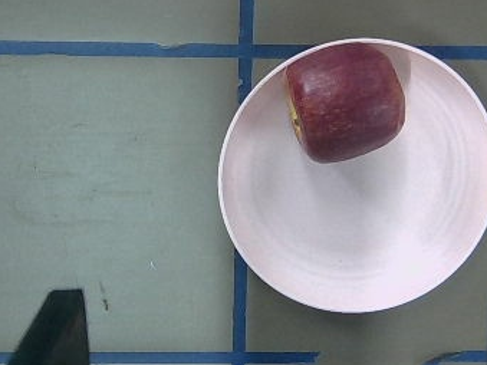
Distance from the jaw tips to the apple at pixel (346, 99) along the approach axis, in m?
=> 0.252 m
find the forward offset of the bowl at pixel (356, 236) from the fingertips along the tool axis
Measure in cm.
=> 33.0 cm
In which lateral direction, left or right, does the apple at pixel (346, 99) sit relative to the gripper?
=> Right
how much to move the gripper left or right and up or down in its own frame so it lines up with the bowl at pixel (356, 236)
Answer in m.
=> Right: 0.069 m / down: 0.102 m
